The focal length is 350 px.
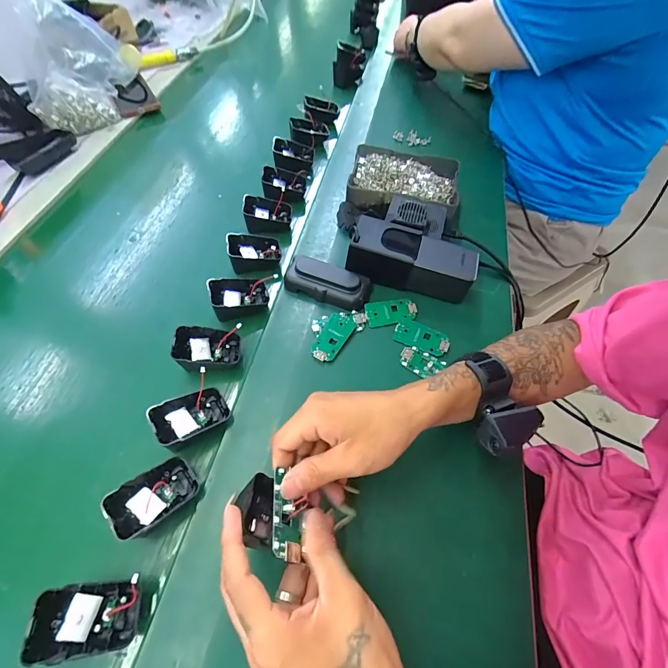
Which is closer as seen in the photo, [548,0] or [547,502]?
[547,502]

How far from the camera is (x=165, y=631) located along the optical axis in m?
0.268

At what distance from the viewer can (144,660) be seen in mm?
263

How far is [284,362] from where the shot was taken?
400 mm

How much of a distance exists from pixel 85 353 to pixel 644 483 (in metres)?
0.625

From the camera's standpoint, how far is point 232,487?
1.087 feet

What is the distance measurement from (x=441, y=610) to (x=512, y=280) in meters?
0.388

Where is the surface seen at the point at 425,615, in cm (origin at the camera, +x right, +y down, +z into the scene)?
(7.5, 23.0, 28.8)

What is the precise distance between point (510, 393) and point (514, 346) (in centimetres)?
4.7

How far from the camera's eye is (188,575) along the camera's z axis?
287 millimetres

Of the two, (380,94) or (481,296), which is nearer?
(481,296)

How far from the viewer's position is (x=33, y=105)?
2.156 feet

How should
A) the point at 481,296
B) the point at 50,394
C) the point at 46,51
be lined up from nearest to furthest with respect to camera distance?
the point at 50,394
the point at 481,296
the point at 46,51

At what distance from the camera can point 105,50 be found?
599 millimetres

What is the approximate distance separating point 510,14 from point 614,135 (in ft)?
0.852

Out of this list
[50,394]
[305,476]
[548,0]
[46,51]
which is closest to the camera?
[305,476]

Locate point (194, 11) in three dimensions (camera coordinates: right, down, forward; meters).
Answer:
(-0.400, -0.927, 1.016)

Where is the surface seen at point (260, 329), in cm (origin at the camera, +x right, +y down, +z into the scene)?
(-8.9, -0.5, 42.8)

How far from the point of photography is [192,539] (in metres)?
0.303

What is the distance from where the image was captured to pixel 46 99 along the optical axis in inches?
24.93

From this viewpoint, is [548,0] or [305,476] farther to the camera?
[548,0]

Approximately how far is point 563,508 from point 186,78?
3.442ft

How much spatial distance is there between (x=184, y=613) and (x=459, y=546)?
0.233 metres
